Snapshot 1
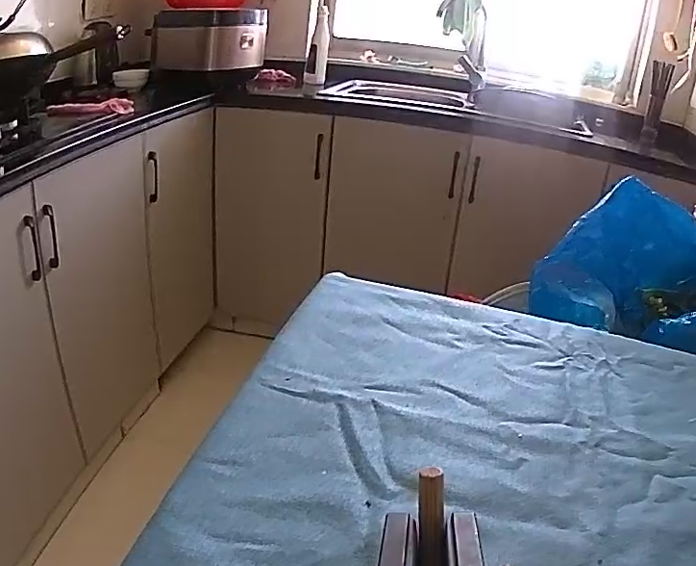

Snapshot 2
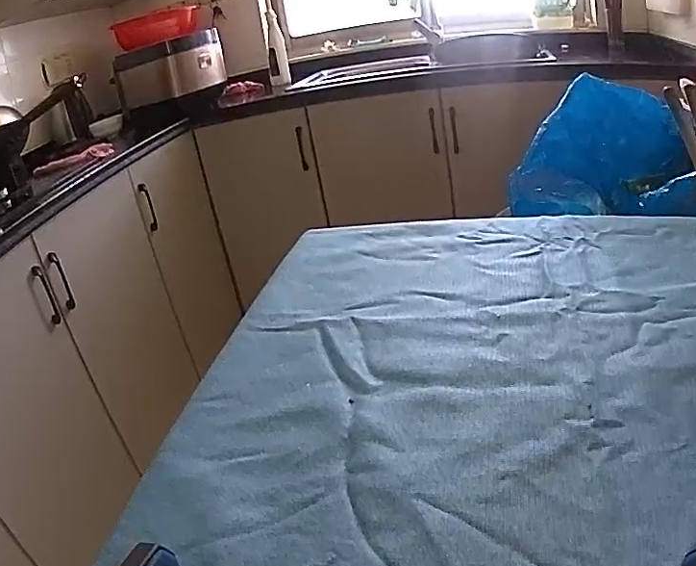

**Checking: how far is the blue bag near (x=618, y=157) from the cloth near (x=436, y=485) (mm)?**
731

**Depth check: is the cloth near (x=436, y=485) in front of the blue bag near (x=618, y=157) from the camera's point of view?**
yes

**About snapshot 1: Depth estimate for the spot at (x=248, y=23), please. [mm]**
1555

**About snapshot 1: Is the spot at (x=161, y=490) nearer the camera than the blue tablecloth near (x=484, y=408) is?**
no

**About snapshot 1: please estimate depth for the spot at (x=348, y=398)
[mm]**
499

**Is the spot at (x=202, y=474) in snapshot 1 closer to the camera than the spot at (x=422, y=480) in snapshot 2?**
no

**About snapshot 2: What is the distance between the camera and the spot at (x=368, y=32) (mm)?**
2090

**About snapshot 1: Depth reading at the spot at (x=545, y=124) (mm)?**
1495

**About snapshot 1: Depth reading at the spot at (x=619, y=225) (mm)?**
835

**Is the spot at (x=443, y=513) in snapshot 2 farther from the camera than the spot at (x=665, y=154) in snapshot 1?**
no

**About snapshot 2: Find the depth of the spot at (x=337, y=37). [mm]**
2117

